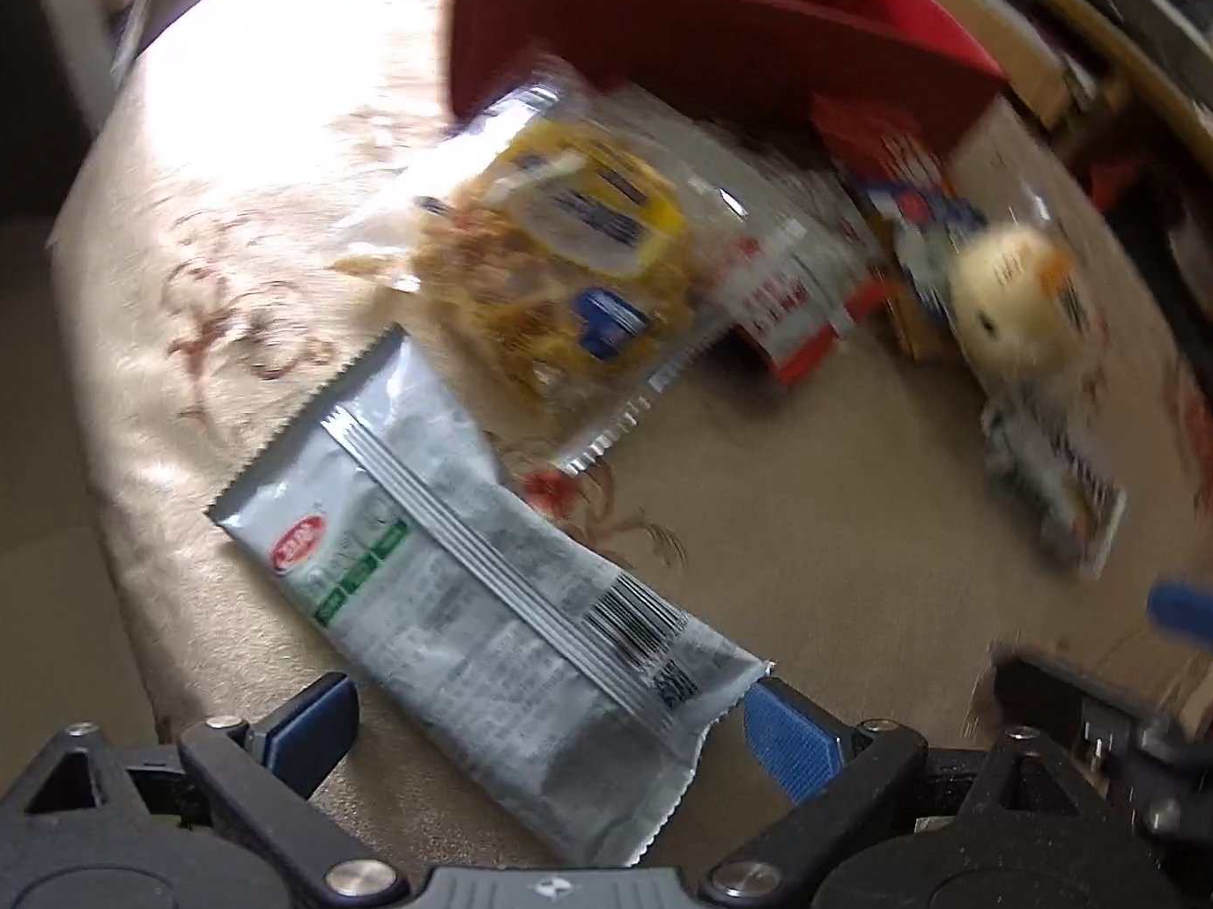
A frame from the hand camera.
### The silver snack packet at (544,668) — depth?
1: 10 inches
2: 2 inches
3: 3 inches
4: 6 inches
4

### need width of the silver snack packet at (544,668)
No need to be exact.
2 inches

